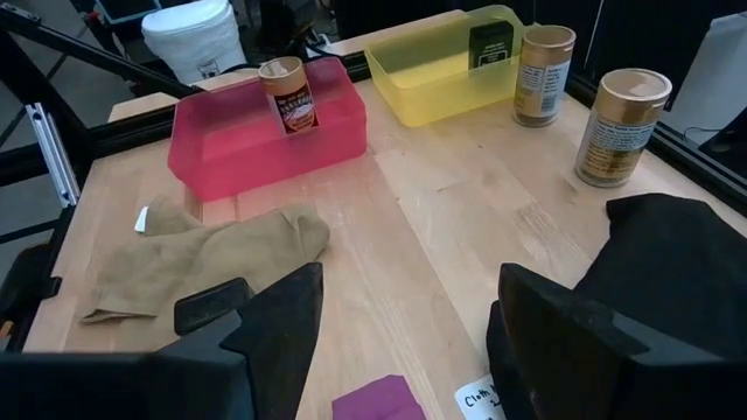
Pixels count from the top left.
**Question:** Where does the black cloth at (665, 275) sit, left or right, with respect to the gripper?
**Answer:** Pretty sure it's right.

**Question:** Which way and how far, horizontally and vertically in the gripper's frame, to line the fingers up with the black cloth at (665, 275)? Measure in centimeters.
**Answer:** Go 21.5 centimeters right and 9.4 centimeters down.

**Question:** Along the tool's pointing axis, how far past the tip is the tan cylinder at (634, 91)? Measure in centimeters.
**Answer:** 27.4 centimeters along the approach axis.

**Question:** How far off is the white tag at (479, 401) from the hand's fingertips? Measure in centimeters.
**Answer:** About 23.0 centimeters.

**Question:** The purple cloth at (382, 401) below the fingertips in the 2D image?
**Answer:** Yes.

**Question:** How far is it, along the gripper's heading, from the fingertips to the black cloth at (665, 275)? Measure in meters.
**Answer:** 0.162 meters along the approach axis.

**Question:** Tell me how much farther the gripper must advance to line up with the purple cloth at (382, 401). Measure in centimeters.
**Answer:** Approximately 11.6 centimeters.

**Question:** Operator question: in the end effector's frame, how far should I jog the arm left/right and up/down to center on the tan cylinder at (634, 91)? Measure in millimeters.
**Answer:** It's 230 millimeters right and 38 millimeters up.

